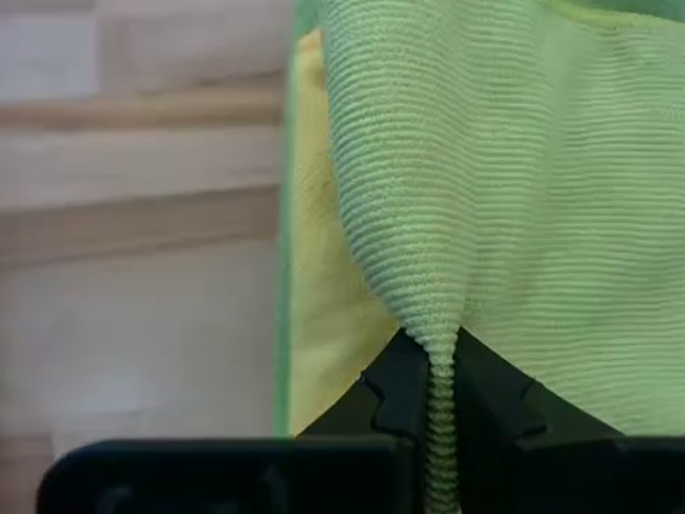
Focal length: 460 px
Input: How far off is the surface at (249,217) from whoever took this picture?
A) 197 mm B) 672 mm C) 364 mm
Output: A
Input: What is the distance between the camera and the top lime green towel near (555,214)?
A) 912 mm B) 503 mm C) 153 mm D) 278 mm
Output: C
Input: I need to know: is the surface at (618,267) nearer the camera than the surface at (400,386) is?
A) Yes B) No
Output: B
